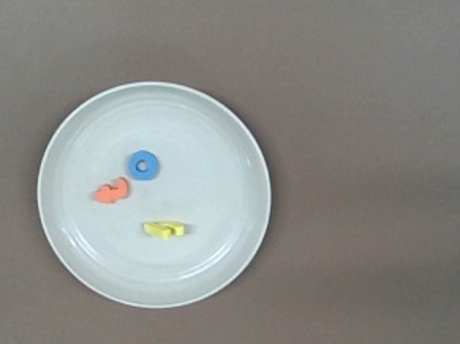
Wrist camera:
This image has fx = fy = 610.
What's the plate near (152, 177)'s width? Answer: About 0.197 m
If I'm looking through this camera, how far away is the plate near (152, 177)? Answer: About 0.534 m
